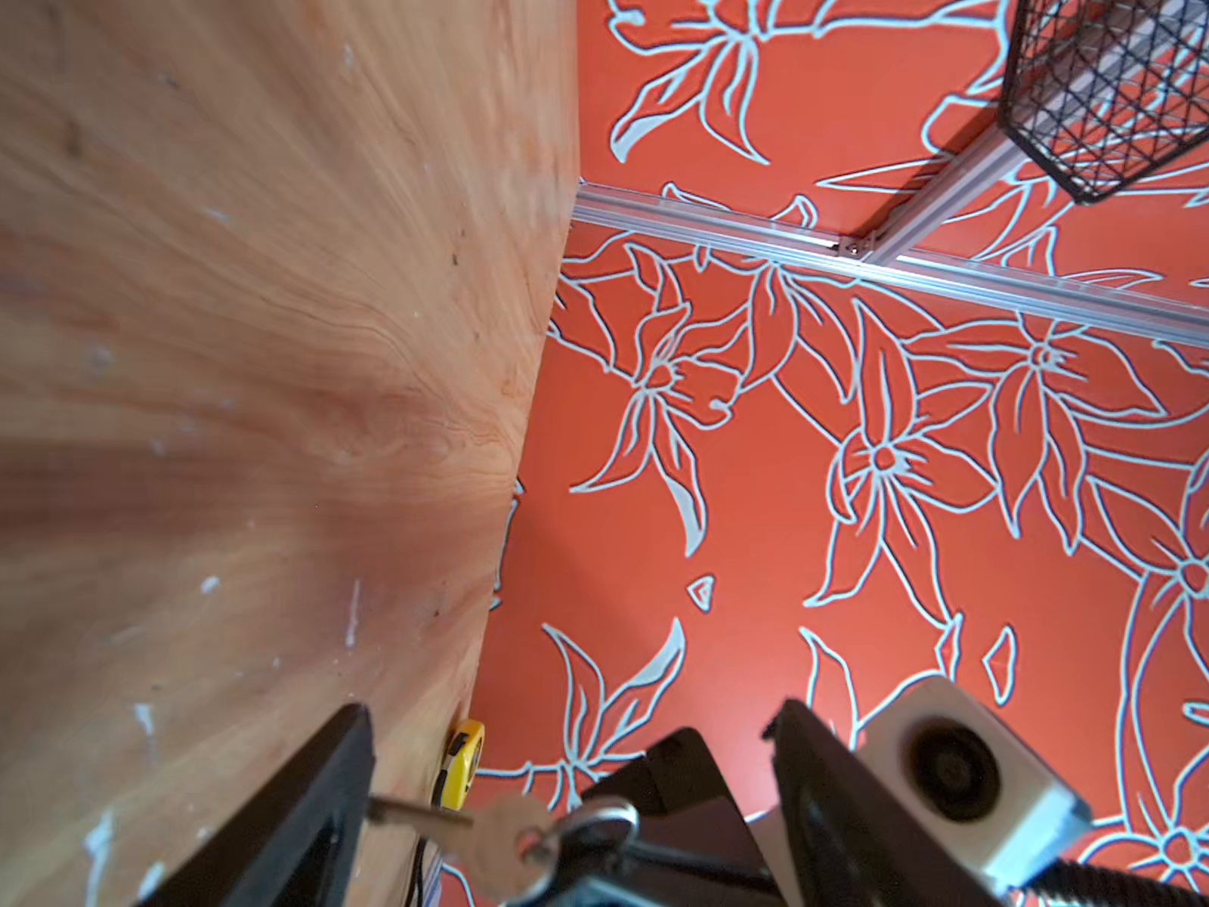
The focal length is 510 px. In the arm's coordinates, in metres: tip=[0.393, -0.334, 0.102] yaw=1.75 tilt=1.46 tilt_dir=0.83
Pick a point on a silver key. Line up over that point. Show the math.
Silver key: at (499, 843)
Spot straight below the gripper: (118, 637)
Error right in the picture ~ -0.023 m (measured parallel to the ground, though from here the point appears right of the landing spot)
Error up in the picture ~ -0.007 m
Picture right, in the arm's axes = (cos(yaw), sin(yaw)) = (cos(1.75), sin(1.75)) = (-0.178, 0.984)
Picture up, in the arm's axes = (-sin(yaw), cos(yaw)) = (-0.984, -0.178)
Move = error right * picture right + error up * picture up = -0.023 * (-0.178, 0.984) + (-0.007) * (-0.984, -0.178) = (0.011, -0.021) m
Target = tip + move = (0.393, -0.334) + (0.011, -0.021) = (0.404, -0.355) m
Distance to move = sqrt(0.011**2 + (-0.021)**2) = 0.024 m
Lined up already (within 0.02 m)? 0.024 >= 0.02, so no
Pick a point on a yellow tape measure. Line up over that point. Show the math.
Yellow tape measure: at (463, 762)
Spot straight below the gripper: (118, 637)
Error right in the picture ~ -0.159 m (measured parallel to the ground, though from here the point appears right of the landing spot)
Error up in the picture ~ -0.394 m
Picture right, in the arm's axes = (cos(yaw), sin(yaw)) = (cos(1.75), sin(1.75)) = (-0.178, 0.984)
Picture up, in the arm's axes = (-sin(yaw), cos(yaw)) = (-0.984, -0.178)
Move = error right * picture right + error up * picture up = -0.159 * (-0.178, 0.984) + (-0.394) * (-0.984, -0.178) = (0.416, -0.086) m
Target = tip + move = (0.393, -0.334) + (0.416, -0.086) = (0.809, -0.420) m
Distance to move = sqrt(0.416**2 + (-0.086)**2) = 0.425 m
Lined up already (within 0.02 m)? 0.425 >= 0.02, so no
